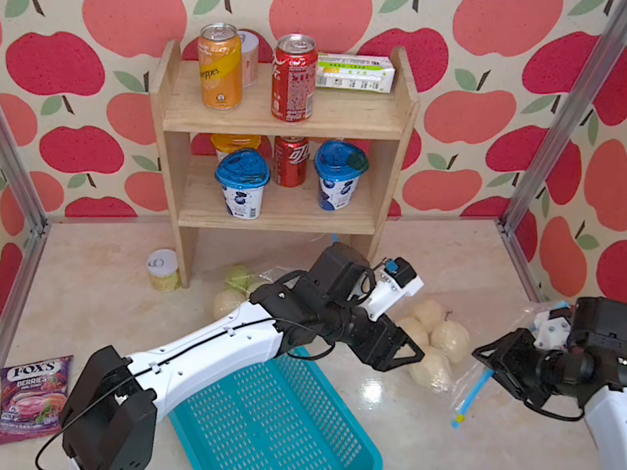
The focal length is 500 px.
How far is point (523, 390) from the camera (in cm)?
69.8
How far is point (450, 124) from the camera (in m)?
1.08
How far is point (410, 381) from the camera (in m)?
0.92
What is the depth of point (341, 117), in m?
0.78
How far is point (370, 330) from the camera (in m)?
0.69
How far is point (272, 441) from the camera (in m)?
0.89
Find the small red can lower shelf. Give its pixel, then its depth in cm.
(291, 154), 92.3 cm
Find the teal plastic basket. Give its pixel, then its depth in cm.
(276, 452), 87.9 cm
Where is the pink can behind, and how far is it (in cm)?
(248, 79), 82.9 cm
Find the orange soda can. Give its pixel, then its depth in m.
(220, 87), 0.757 m
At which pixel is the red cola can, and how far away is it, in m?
(293, 82), 0.709 m
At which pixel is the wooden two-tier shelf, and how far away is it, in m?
(384, 120), 0.779 m
